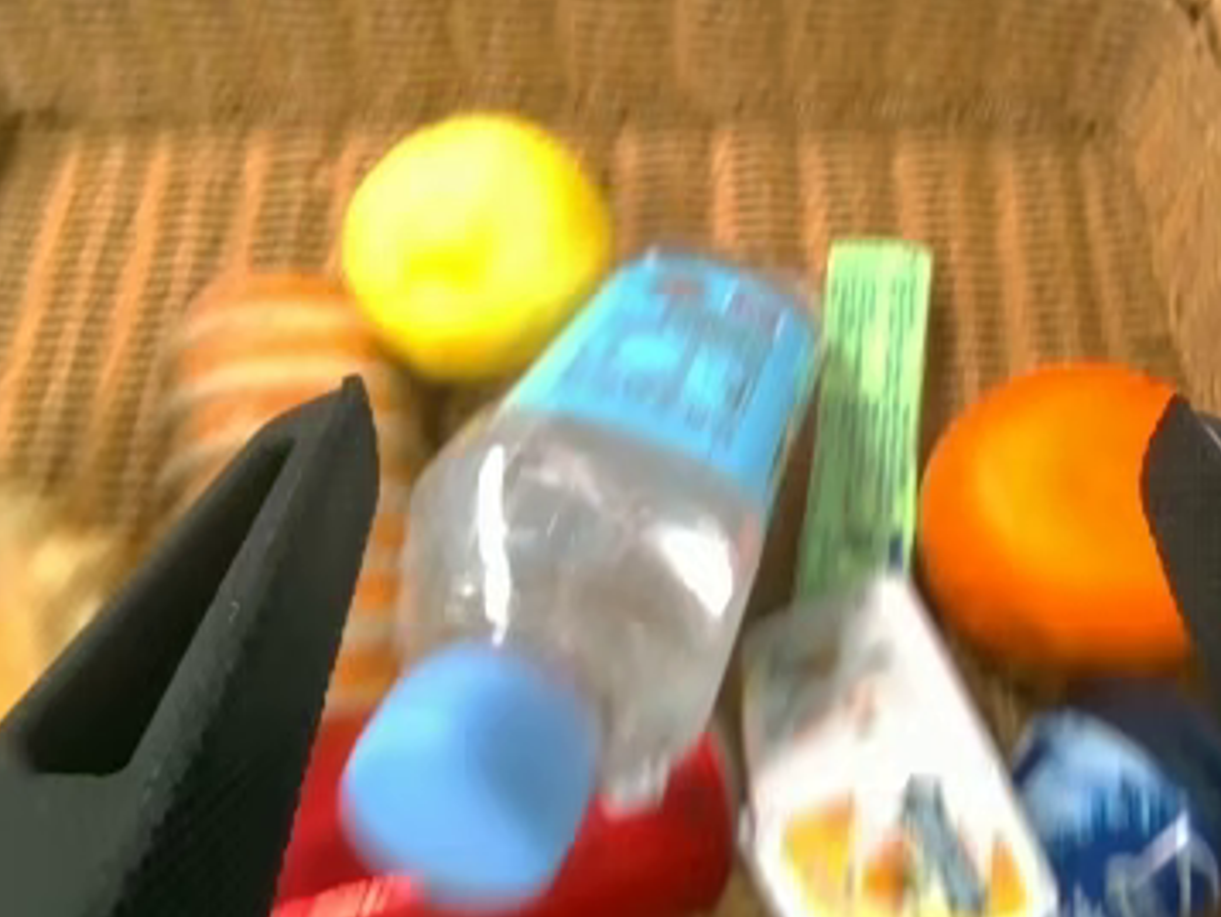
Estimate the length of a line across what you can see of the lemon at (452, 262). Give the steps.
Physical size ≈ 6.6 cm
Edge pixels: (384, 340), (559, 143)
Size in the image = √((559 − 384)² + (340 − 143)²) = 264 px
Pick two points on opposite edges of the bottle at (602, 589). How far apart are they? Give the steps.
Physical size ≈ 6.0 cm
Edge pixels: (409, 532), (737, 630)
Size in the image = √((737 − 409)² + (630 − 532)²) = 342 px
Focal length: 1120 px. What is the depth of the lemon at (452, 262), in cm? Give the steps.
Depth = focal length × physical size ÷ size in the image = 1120 × 6.6 ÷ 264 = 28.0 cm
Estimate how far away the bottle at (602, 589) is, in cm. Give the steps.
Depth = focal length × physical size ÷ size in the image = 1120 × 6.0 ÷ 342 = 19.6 cm
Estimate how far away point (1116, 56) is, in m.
0.351
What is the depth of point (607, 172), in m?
0.364
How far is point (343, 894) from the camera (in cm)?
18.6
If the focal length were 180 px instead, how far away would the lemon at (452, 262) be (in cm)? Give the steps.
Depth = focal length × physical size ÷ size in the image = 180 × 6.6 ÷ 264 = 4.5 cm
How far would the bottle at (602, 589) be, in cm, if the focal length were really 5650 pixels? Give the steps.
Depth = focal length × physical size ÷ size in the image = 5650 × 6.0 ÷ 342 = 99.1 cm
